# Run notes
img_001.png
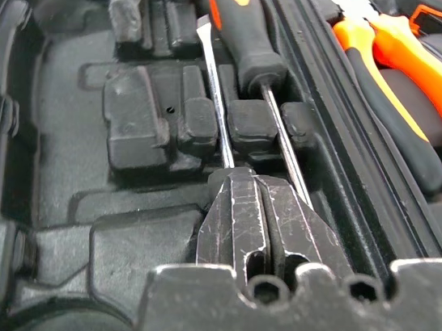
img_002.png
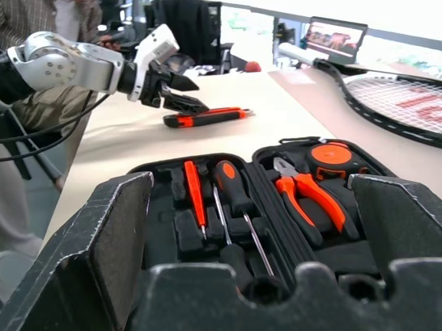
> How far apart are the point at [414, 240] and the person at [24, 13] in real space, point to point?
120.6 cm
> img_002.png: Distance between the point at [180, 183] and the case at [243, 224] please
9.1 cm
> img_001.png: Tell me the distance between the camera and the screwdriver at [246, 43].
14.9 cm
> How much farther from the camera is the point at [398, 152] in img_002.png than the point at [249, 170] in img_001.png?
35.2 cm
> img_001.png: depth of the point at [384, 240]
10.0 cm
